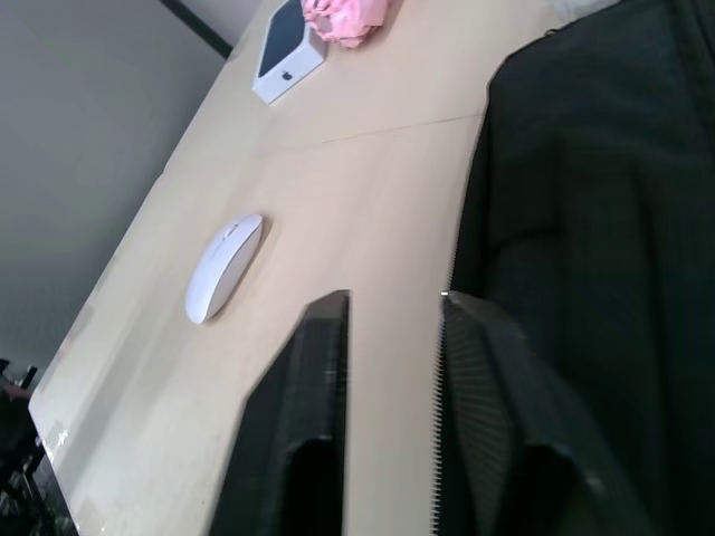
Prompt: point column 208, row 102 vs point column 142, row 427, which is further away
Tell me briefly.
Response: point column 208, row 102

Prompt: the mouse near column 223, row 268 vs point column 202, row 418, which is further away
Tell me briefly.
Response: the mouse near column 223, row 268

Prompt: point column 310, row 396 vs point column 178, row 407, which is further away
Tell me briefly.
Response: point column 178, row 407

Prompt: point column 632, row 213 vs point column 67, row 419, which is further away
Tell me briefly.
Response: point column 67, row 419

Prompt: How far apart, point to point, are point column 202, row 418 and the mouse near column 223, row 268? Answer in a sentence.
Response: The distance is about 12.2 centimeters.

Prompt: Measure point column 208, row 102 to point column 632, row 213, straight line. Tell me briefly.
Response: ~72.5 centimeters

